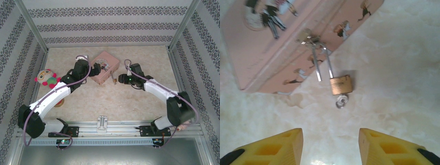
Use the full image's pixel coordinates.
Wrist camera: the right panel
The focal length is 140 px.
Input: Camera-to-pink tin at (271,51) range? Tell me briefly.
Output: 17.2 centimeters, roughly.
Input: Camera-to-small brass padlock at (340,85) range? Tell me briefly.
Output: 19.4 centimeters, roughly.
Input: Camera-to-spot at pixel (353,36) range? Tell me briefly.
Output: 21.8 centimeters, roughly.
Input: Camera-to-key at (341,101) range? Tell me briefly.
Output: 20.9 centimeters, roughly.
Input: Camera-to-spot at pixel (281,100) range? Tell me briefly.
Output: 26.8 centimeters, roughly.
Input: Camera-to-spot at pixel (264,86) range? Tell me briefly.
Output: 20.2 centimeters, roughly.
Input: Estimate depth: the spot at pixel (248,28). Tell me briefly.
Output: Roughly 20.8 centimeters from the viewpoint.
Input: Estimate how far from the lens the spot at pixel (264,23) is. Tell me briefly.
Output: Roughly 18.9 centimeters.
